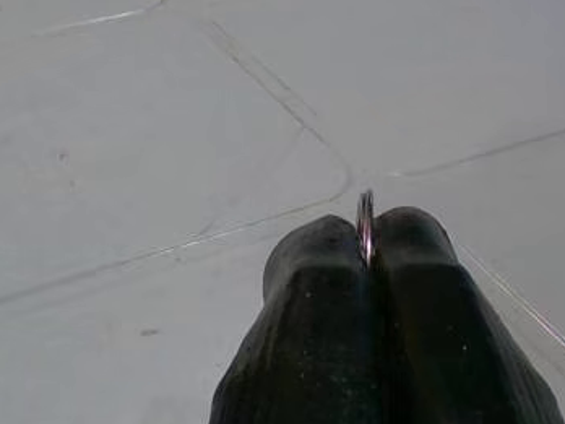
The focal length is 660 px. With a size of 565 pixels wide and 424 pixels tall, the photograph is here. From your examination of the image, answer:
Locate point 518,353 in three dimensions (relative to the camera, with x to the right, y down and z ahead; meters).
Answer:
(0.026, 0.016, 0.072)

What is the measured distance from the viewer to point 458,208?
0.141m

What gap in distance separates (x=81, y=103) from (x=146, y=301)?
0.253 ft

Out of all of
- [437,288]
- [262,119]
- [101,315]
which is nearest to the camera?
[437,288]

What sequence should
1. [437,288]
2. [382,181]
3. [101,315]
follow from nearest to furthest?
[437,288], [101,315], [382,181]

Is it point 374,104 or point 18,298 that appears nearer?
point 18,298

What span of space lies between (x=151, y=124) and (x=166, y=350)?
0.073 meters

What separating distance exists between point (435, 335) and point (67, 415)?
0.228 feet

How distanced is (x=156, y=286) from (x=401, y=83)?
0.306 ft

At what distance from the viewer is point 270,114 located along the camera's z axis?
172 millimetres

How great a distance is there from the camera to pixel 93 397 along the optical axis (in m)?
0.110

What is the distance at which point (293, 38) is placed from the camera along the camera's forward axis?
205 mm

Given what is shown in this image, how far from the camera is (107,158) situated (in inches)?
6.32

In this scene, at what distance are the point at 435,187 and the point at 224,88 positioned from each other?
0.068 metres

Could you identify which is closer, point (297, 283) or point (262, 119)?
point (297, 283)

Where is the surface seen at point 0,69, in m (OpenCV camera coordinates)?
(-0.084, -0.042, 0.196)

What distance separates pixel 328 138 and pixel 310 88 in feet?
0.081

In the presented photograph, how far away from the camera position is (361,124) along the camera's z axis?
167mm

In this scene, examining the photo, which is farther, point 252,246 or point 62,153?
point 62,153

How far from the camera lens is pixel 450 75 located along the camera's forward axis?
0.183m

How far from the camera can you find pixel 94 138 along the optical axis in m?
0.167

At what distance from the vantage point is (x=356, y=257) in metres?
0.082

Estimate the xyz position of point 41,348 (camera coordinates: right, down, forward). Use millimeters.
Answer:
(-43, 25, 119)
